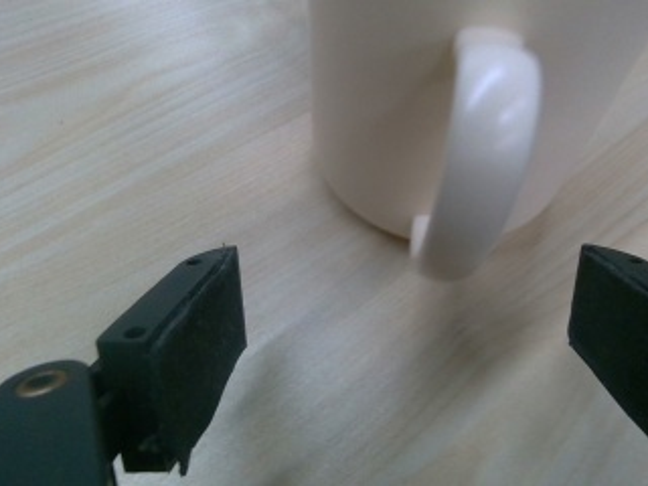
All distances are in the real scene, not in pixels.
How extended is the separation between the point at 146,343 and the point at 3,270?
0.321 ft

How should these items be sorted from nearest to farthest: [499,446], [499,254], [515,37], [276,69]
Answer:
[515,37]
[499,446]
[499,254]
[276,69]

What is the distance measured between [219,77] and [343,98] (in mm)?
92

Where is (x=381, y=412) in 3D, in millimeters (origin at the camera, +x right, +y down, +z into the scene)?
(15, 43, 111)

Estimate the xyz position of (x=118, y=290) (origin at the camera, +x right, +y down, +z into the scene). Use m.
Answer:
(-0.058, 0.014, 0.131)

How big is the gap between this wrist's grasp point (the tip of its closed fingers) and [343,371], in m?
0.032

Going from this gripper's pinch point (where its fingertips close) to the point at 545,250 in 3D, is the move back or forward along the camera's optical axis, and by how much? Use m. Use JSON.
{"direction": "forward", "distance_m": 0.022}

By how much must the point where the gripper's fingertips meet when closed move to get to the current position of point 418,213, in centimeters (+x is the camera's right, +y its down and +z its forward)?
(0.5, -1.4, 0.6)

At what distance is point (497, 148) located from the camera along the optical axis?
6.2cm

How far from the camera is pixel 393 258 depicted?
0.133 metres

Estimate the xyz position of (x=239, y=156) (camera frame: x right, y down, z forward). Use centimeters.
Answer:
(-2.9, -3.0, 15.6)

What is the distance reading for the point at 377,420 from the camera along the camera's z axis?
110 mm

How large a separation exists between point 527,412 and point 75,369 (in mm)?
102

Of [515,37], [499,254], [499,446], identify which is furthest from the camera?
[499,254]

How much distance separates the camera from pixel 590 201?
5.59 inches

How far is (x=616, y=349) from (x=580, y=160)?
0.097 m

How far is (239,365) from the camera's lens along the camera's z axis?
119 millimetres

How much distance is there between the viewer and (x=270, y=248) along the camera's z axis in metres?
0.137

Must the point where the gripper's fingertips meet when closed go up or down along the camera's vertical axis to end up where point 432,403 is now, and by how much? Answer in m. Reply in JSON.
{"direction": "down", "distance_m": 0.035}

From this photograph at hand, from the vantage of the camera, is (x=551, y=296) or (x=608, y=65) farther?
(x=551, y=296)

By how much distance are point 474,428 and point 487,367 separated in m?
0.016

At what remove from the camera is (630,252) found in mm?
132

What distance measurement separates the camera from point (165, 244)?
13.8 centimetres

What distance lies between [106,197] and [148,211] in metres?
0.016

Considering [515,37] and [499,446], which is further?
[499,446]

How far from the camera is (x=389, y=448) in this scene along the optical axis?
0.107m

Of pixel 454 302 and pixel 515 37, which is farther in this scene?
pixel 454 302
